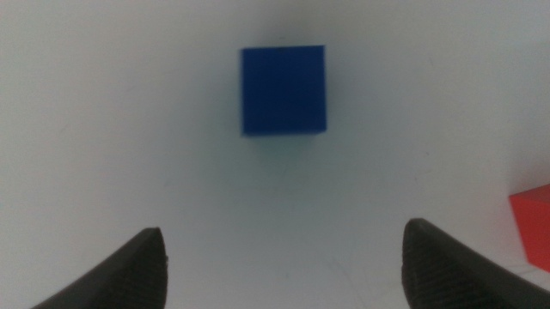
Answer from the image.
(1) To get to the red cube @ 529,202, must the blue cube @ 284,69 move right or left in the picture?
Solution: Right
(2) Looking at the gripper camera image, is the blue cube @ 284,69 wider than 0.8in? (Y/N)
Solution: Y
(3) Tell me whether the blue cube @ 284,69 needs to go down or up in the image to reach the red cube @ 529,202.
Solution: Down
